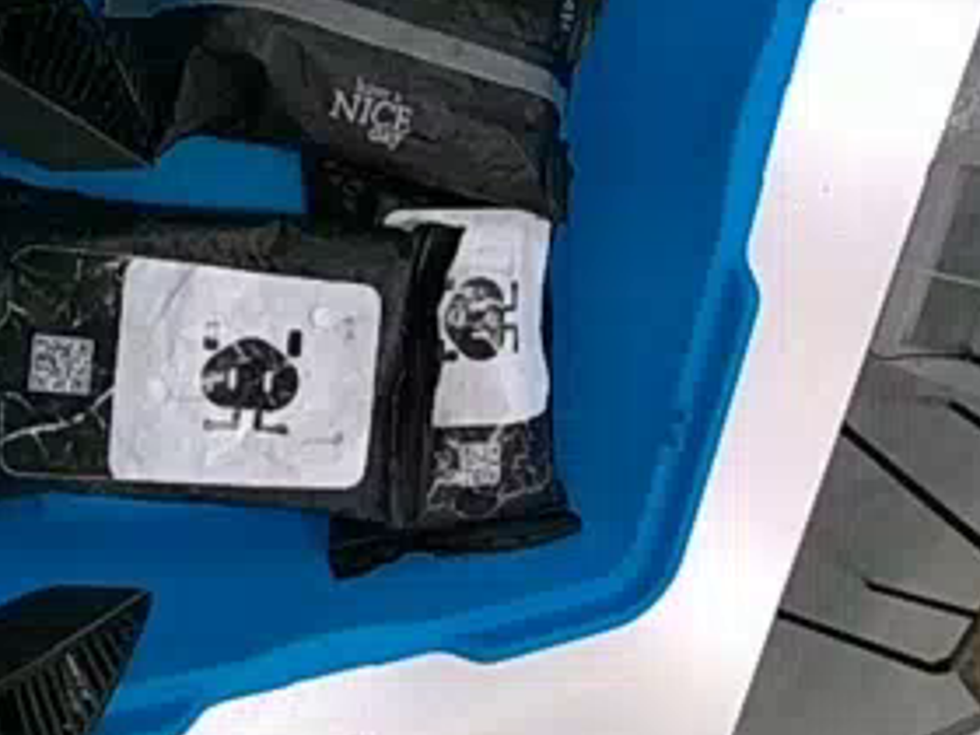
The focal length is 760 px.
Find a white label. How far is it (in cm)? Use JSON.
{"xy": [243, 393], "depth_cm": 19.7}
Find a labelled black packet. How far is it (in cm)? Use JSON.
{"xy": [491, 509], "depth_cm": 24.0}
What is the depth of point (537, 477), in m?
0.247
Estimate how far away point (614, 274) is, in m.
0.247
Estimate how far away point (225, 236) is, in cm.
19.6
